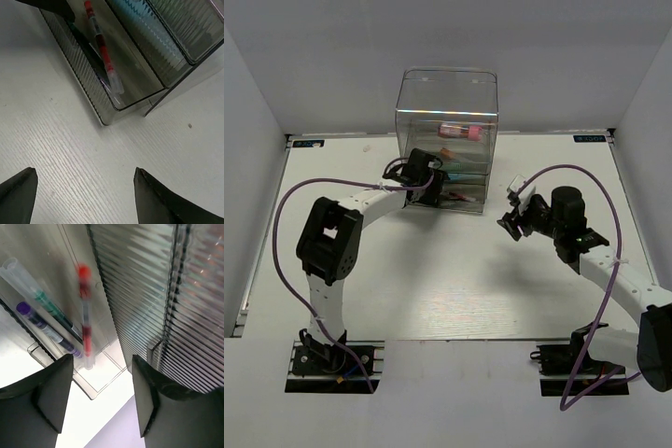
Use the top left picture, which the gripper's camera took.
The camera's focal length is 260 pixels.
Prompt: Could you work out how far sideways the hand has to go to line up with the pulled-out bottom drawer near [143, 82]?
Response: Approximately 68 millimeters to the right.

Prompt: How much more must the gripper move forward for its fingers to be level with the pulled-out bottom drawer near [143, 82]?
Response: 207 millimeters in the pointing direction.

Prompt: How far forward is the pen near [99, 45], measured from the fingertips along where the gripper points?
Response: About 223 millimeters.

